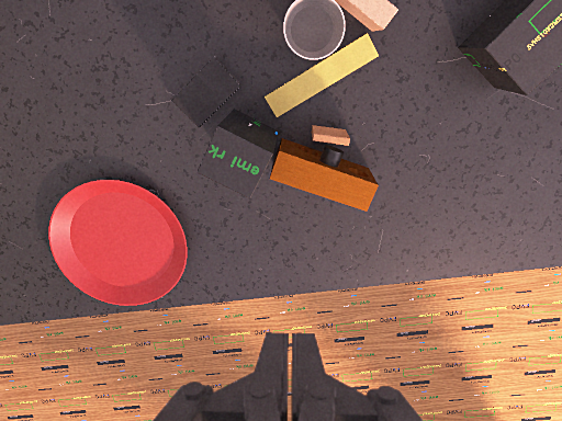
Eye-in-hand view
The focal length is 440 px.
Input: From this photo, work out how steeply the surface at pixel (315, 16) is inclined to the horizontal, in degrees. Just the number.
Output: 0
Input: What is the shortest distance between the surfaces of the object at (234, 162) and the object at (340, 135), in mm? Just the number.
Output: 38
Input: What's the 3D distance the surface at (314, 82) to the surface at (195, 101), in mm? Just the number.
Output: 132
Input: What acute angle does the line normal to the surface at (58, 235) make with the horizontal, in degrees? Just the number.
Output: 55
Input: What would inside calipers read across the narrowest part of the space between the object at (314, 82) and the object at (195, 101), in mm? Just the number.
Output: 28
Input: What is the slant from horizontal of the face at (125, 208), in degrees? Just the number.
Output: 0
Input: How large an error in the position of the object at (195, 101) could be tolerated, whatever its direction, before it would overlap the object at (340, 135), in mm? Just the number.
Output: 91
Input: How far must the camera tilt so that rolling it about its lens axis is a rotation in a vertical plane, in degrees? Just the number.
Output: 69
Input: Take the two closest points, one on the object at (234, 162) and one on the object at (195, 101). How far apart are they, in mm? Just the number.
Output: 12
